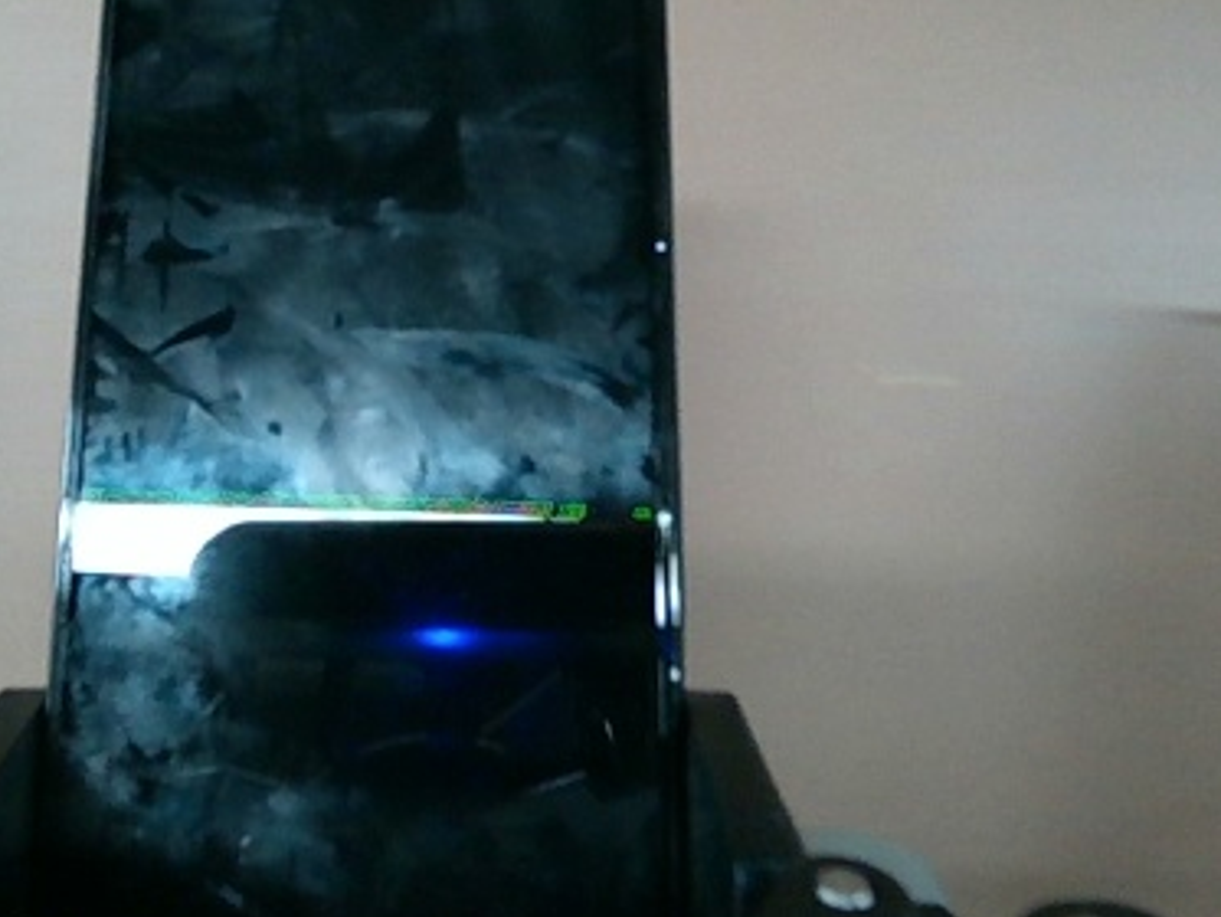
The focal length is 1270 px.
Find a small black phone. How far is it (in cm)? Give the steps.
Location: (368, 745)
Edges: (67, 453), (675, 453)
Apparent size = 675 - 67 = 608 px
True size ≈ 7.2 cm
Distance = focal length × true size / apparent size = 1270 × 7.2 / 608 = 15.0 cm
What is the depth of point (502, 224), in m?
0.154
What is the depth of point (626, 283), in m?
0.152
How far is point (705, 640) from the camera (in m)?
0.327
